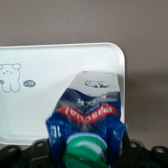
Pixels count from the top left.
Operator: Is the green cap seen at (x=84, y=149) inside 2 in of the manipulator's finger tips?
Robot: nope
